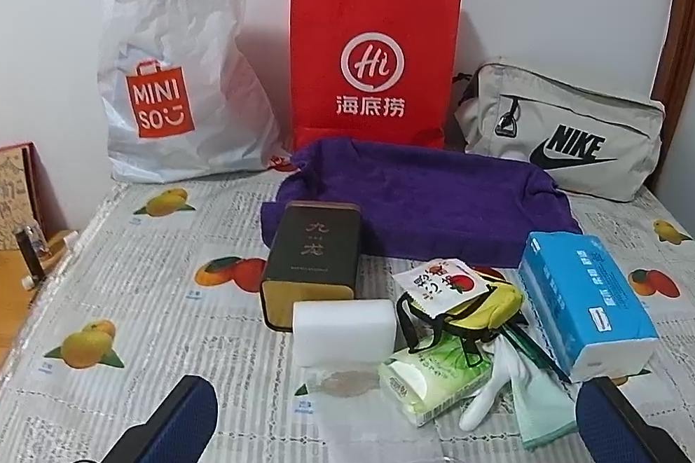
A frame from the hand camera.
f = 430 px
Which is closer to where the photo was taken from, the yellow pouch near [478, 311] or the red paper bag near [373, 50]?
yellow pouch
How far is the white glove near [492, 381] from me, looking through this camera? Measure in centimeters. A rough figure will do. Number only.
31
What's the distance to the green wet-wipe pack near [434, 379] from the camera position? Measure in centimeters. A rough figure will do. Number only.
31
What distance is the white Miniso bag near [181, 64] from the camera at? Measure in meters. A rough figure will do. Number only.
0.42
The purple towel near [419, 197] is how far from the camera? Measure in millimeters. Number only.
566
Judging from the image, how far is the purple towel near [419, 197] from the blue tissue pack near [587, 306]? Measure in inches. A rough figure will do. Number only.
11
